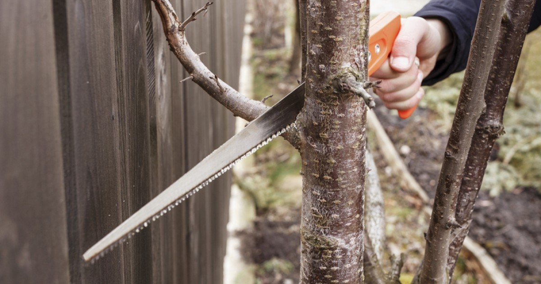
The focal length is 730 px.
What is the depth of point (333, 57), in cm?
67.1
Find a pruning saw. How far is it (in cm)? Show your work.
Pixel: (242, 144)
Opposite edges: (85, 260), (399, 28)
Apparent size = √((399 - 85)² + (260 - 28)²) = 390 px
True size ≈ 38.4 cm
Distance = focal length × true size / apparent size = 730 × 38.4 / 390 = 71.9 cm
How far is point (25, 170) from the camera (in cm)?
55.4
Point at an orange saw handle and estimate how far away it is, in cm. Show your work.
Pixel: (383, 45)
Opposite edges: (380, 14), (402, 118)
Apparent size = √((402 - 380)² + (118 - 14)²) = 106 px
True size ≈ 13.0 cm
Distance = focal length × true size / apparent size = 730 × 13.0 / 106 = 89.5 cm
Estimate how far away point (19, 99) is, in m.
0.545
